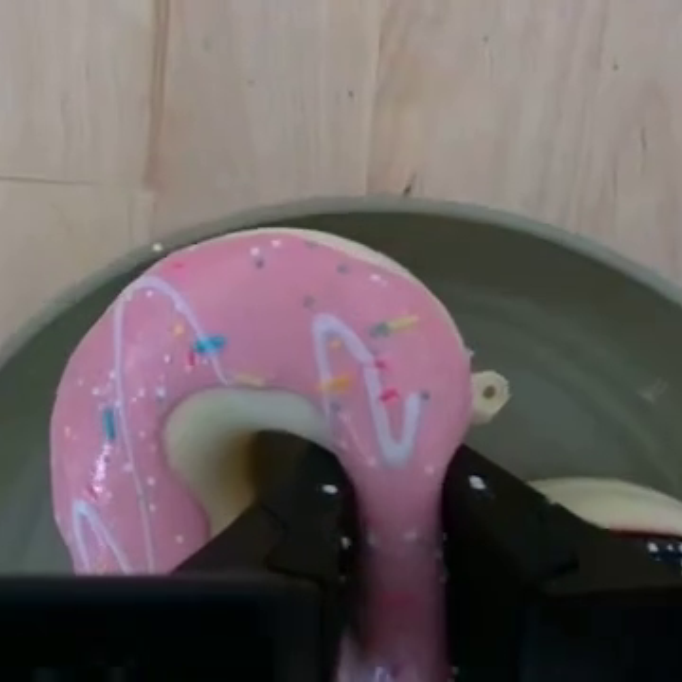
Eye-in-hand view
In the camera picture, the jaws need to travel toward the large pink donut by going up.
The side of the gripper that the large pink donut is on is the left.
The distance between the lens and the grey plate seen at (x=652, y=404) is 5.1 inches.
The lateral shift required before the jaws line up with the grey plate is 2.4 inches to the right.
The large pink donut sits 3.5 inches from the camera.
